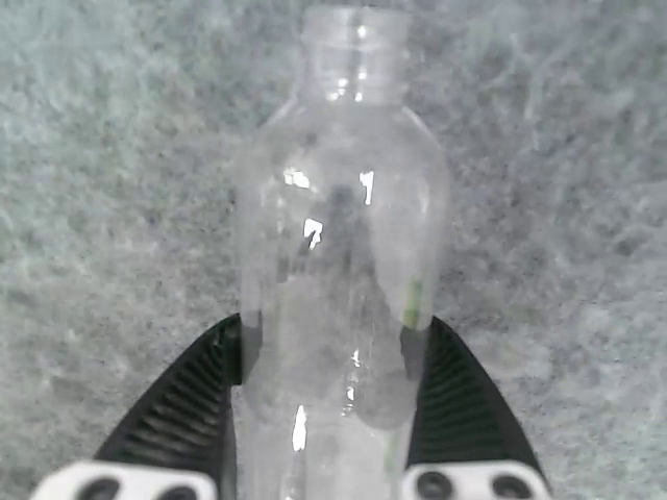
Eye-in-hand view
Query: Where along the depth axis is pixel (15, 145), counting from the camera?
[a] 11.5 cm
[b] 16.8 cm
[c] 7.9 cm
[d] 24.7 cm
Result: [a] 11.5 cm
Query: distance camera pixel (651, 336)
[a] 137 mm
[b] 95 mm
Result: [a] 137 mm
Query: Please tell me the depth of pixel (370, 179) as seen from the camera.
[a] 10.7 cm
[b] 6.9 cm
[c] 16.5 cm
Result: [a] 10.7 cm
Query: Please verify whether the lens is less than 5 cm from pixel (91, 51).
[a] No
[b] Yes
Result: [a] No
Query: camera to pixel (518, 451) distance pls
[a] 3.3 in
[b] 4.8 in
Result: [a] 3.3 in
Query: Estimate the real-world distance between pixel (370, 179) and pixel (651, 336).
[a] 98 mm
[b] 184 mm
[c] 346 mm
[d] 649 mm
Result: [a] 98 mm
